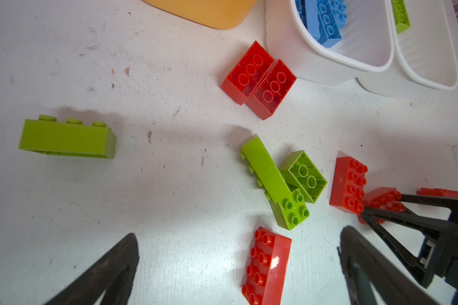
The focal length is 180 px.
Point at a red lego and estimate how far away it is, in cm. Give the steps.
Pixel: (265, 271)
Edge pixels: (250, 264), (285, 272)
Size in the image = √((285 - 250)² + (272 - 264)²) = 36 px
Physical size ≈ 3.5 cm
Distance = focal length · physical size / size in the image = 180 · 3.5 / 36 = 17.5 cm
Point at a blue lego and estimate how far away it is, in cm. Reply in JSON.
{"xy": [329, 30], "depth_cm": 25.9}
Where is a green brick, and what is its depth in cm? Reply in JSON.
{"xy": [301, 173], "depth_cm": 20.7}
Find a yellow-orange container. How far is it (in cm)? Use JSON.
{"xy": [218, 8], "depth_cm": 18.0}
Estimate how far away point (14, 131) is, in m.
0.14
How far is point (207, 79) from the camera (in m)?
0.20
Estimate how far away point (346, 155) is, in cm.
25.9
